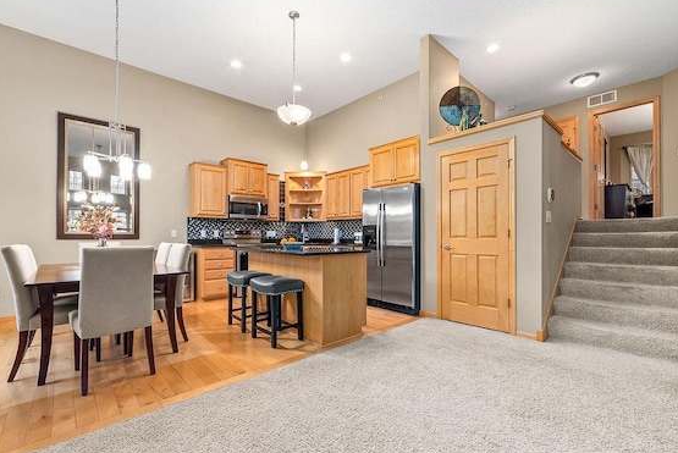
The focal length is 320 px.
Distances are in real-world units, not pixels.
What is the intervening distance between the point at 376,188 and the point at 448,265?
5.11 ft

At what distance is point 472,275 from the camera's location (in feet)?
12.1

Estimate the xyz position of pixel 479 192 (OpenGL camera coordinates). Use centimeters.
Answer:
(157, 38, -367)

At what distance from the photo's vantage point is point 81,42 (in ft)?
13.8

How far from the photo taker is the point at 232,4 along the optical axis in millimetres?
3480

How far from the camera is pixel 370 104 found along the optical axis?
5.93m

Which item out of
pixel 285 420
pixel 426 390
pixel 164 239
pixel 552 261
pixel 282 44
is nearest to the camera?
pixel 285 420

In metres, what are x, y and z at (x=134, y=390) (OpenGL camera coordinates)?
(-1.38, -1.11, -2.11)

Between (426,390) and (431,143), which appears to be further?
(431,143)

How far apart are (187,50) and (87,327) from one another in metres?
3.90

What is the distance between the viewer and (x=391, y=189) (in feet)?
14.7

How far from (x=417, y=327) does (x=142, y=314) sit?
8.87 ft

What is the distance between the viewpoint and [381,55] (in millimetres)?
4606

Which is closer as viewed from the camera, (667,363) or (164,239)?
(667,363)

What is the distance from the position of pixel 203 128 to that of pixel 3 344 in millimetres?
3984

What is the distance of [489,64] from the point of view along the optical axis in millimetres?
4849

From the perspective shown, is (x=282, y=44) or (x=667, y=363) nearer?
(x=667, y=363)

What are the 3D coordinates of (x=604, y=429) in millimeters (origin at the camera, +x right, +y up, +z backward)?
(1402, -1076, -1737)

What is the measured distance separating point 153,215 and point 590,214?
7.53 metres

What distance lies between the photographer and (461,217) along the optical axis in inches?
150

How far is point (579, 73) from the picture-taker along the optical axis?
5135 mm

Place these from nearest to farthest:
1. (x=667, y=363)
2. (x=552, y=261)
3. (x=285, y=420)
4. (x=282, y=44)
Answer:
(x=285, y=420) → (x=667, y=363) → (x=552, y=261) → (x=282, y=44)

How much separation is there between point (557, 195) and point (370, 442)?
3.40 m
